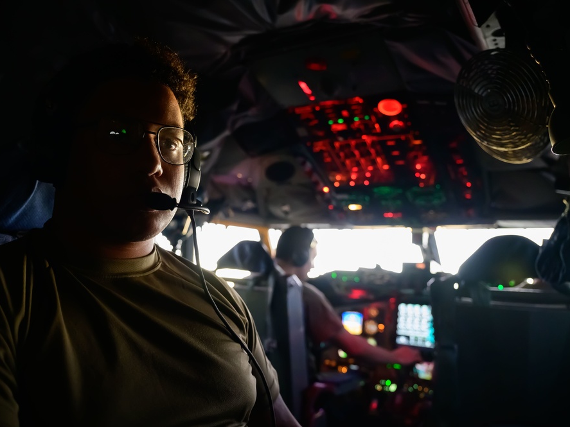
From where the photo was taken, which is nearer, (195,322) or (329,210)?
(195,322)

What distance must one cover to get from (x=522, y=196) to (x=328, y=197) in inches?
53.6

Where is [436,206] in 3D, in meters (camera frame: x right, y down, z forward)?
(1.10, -0.05, 3.19)

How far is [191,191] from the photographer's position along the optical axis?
45.7 inches

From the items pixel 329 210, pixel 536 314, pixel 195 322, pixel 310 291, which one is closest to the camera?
pixel 195 322

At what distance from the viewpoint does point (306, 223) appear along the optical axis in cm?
406

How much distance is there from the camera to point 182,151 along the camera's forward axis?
112 cm

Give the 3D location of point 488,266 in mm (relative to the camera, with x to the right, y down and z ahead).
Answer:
(968, 251, 2089)

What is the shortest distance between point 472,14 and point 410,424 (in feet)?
8.64

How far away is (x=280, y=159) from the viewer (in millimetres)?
3440

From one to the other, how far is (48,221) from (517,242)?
1.91 meters

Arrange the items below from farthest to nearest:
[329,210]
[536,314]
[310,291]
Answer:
1. [329,210]
2. [310,291]
3. [536,314]

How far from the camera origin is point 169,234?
273 centimetres

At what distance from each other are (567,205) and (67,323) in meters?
1.76

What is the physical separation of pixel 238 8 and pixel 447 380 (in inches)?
75.6

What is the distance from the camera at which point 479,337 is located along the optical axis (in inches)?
80.7

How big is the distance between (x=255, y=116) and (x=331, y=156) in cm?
65

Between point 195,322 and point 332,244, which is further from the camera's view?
point 332,244

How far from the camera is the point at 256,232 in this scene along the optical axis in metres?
4.37

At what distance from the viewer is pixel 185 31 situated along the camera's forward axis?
6.40 feet

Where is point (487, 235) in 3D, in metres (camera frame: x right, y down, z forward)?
(1.61, 0.17, 3.49)

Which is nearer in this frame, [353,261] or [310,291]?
[310,291]

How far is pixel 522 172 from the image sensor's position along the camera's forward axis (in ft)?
9.75
